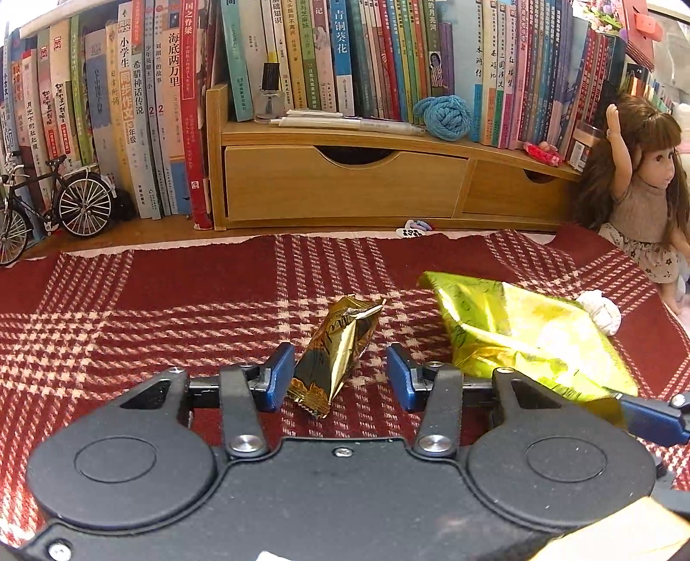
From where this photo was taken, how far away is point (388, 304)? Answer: 218 mm.
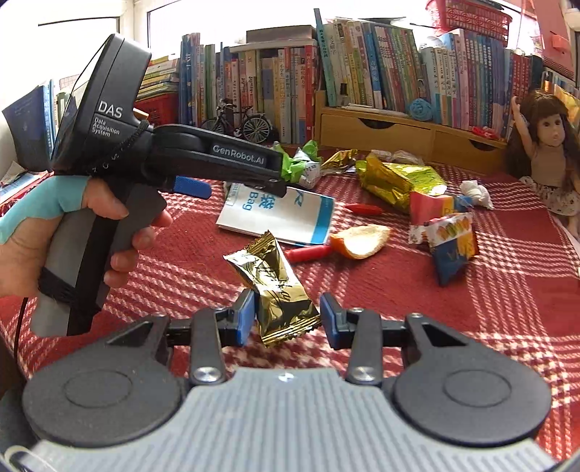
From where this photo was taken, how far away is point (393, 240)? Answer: 261 mm.
